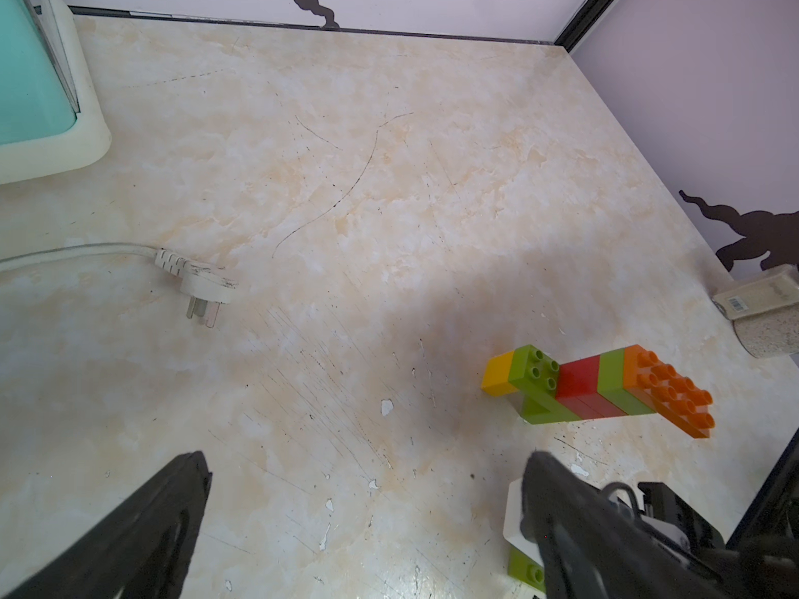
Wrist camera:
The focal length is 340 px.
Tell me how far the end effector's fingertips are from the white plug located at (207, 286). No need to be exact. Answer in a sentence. Measured at the fingertips, my distance to the white plug located at (207, 286) is 8 inches.
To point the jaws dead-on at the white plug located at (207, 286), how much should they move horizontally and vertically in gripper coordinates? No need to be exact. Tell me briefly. Move 4 inches left and 1 inch down.
